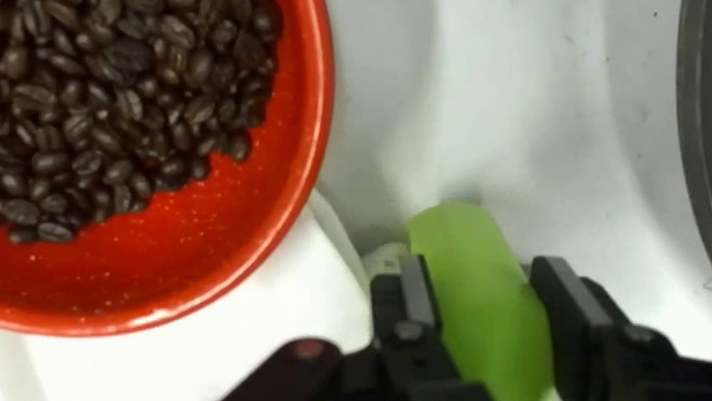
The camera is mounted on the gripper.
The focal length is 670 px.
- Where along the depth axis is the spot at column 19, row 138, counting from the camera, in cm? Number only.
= 22.3
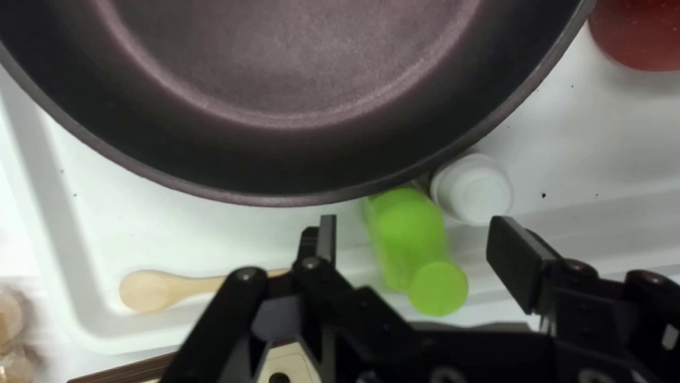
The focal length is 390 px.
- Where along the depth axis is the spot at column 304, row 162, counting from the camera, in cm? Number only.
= 22.3
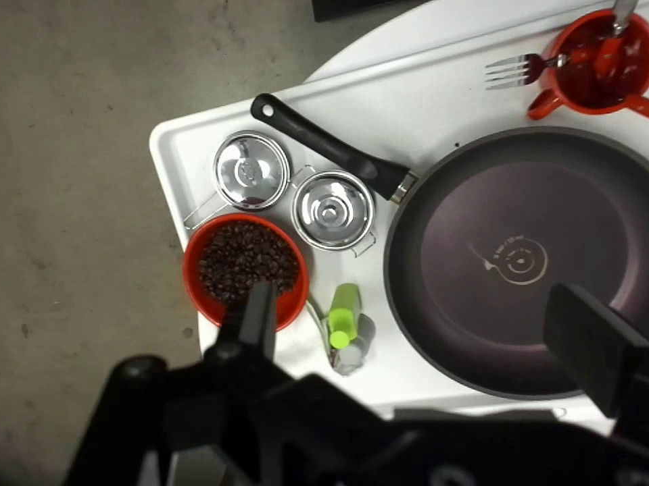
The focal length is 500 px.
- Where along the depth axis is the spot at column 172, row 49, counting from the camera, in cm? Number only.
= 138.5
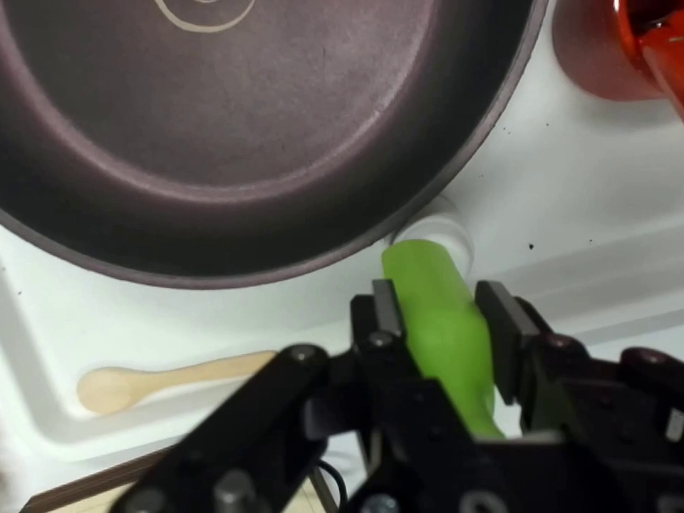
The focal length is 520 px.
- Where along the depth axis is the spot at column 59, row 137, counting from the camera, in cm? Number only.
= 29.0
